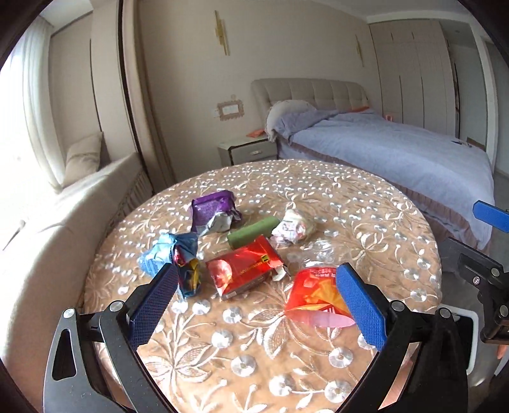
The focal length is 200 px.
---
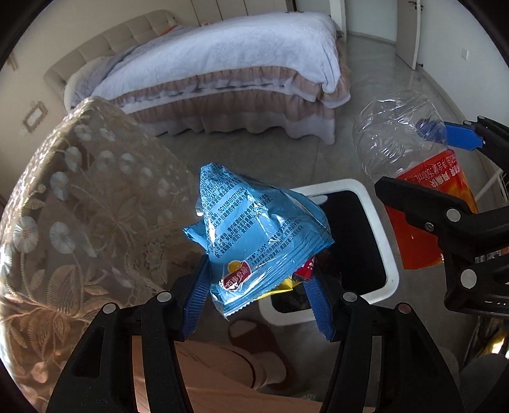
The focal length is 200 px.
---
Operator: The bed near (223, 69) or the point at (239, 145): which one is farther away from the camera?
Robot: The point at (239, 145)
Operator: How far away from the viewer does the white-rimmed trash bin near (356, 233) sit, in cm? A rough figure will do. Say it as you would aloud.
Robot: Twenty-seven centimetres
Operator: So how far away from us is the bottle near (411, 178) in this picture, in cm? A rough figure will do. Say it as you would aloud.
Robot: Eight centimetres
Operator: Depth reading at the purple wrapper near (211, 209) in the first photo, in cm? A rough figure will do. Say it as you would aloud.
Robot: Thirty-five centimetres
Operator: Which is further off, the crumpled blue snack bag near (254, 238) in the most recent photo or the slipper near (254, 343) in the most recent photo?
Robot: The slipper
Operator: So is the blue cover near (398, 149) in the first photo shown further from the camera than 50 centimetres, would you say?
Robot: Yes
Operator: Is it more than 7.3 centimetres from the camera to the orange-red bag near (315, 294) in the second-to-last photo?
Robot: Yes
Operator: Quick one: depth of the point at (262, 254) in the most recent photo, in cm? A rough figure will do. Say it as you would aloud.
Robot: Nine centimetres
